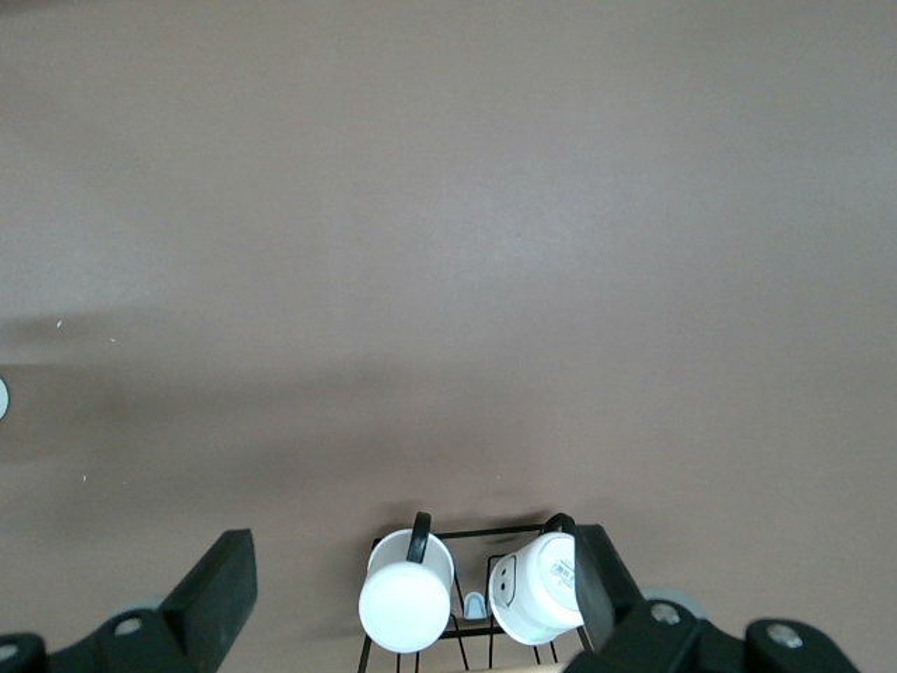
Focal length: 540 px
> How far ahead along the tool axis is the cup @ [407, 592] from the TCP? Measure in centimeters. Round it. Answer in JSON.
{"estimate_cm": 32}
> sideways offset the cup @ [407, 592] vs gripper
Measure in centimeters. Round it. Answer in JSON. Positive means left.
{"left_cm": 3}
